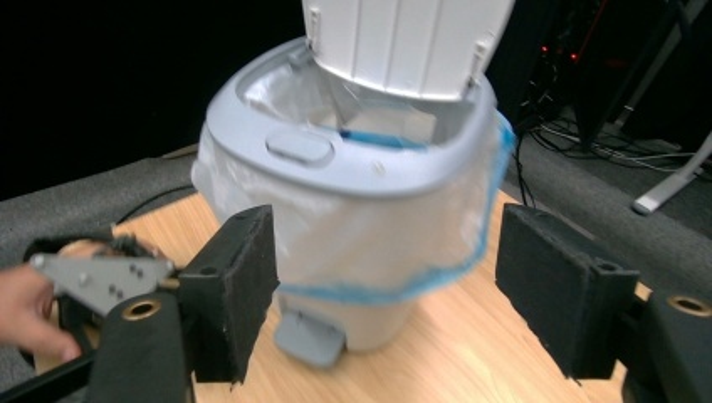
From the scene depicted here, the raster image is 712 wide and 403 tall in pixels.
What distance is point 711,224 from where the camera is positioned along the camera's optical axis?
147.8 centimetres

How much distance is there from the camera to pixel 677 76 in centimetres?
165.7

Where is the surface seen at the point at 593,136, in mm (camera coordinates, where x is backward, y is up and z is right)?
(-1529, 278, 1011)

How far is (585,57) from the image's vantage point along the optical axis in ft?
5.98

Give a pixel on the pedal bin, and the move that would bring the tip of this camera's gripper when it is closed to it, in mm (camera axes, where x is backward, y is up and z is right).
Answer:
[353,209], offset (-93, 5, -10)

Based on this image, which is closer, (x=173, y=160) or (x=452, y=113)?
(x=452, y=113)

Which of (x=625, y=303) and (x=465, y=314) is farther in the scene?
(x=465, y=314)

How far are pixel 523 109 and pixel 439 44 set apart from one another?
5.643 feet

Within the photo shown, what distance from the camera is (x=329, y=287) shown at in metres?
0.26

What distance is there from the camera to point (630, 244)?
4.518 feet

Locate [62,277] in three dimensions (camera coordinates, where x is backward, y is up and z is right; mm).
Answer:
(-257, -54, -208)

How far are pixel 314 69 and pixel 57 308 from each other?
29.9cm

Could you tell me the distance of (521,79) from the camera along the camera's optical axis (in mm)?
1611

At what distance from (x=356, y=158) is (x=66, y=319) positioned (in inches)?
11.02

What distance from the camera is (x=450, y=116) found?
0.31 meters

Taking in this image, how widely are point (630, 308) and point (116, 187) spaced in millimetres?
1745

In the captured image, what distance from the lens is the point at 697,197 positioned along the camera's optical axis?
5.227ft
